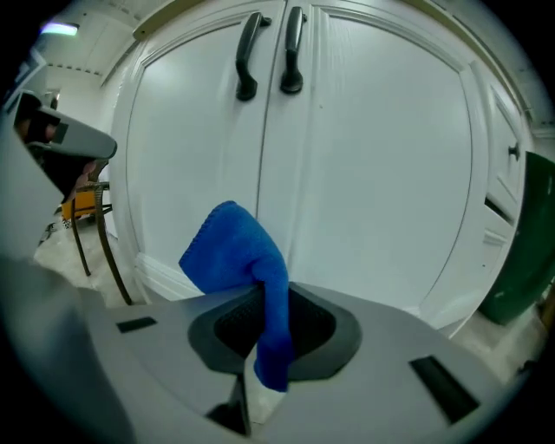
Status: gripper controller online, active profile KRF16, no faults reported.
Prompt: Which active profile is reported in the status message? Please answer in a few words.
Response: Profile KRF16

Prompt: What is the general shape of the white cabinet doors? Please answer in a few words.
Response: Tall and rectangular

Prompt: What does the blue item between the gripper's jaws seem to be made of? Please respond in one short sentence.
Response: It seems to be made of soft fabric.

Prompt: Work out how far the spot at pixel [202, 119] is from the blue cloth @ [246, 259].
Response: 0.137 m

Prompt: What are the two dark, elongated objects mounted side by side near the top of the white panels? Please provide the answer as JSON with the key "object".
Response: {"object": "door handles"}

